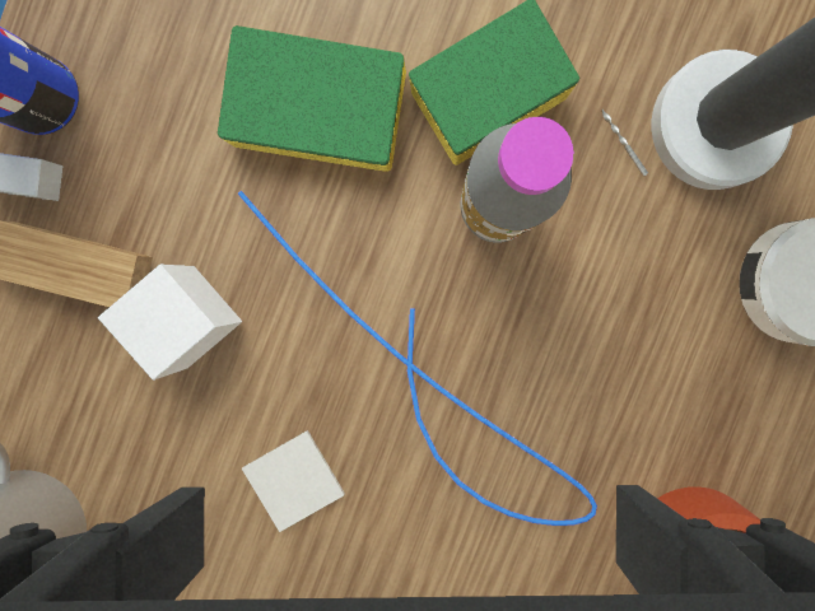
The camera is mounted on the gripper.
end effector lateral offset to the tile @ <293, 481> = Left by 91 millimetres
closer object to fingertips the sponge @ <493, 79> vs the bottle @ <526, 171> = The bottle
gripper-frame up/down to the block @ <170, 320> = Up by 49 millimetres
fingertip distance (the block @ <61, 262>) = 346 millimetres
lateral gap from the jaws to the block @ <170, 320> = Left by 154 millimetres
the drill bit @ <625, 144> left or right of hand = Right
